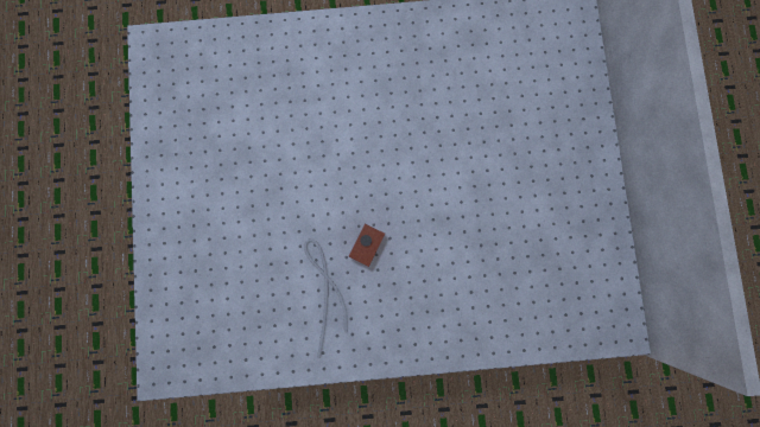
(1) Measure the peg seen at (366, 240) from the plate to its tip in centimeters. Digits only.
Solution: 0.6
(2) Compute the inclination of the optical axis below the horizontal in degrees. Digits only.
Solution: 84
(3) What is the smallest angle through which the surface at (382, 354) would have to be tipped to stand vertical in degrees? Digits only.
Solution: 90
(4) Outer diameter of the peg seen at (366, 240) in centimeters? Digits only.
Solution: 2.1
